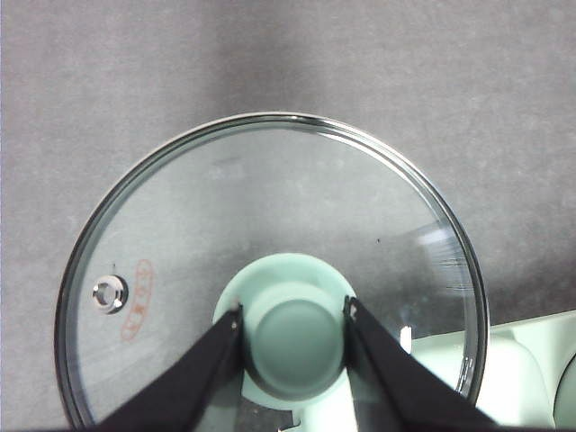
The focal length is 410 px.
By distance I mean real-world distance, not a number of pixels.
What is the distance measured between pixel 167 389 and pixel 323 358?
3.9cm

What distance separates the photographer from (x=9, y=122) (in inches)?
14.59

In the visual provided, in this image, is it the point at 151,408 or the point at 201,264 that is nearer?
the point at 151,408

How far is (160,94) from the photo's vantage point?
1.276ft

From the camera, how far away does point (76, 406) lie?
15.4 centimetres

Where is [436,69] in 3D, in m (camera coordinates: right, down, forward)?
(0.144, -0.149, 0.418)

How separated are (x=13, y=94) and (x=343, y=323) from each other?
1.337 feet

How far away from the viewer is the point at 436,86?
1.358ft

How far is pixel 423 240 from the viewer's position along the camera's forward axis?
0.178 m

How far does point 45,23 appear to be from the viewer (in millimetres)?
394

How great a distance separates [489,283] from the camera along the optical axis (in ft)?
1.234

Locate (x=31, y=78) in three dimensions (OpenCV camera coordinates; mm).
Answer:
(-245, -128, 381)

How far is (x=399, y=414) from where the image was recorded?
7.2cm

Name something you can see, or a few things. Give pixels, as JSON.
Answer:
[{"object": "glass lid", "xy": [269, 207]}]

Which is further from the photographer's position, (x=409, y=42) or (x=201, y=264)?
(x=409, y=42)

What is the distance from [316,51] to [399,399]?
392 mm

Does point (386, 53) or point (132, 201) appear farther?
point (386, 53)

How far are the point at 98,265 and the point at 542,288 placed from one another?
1.240ft
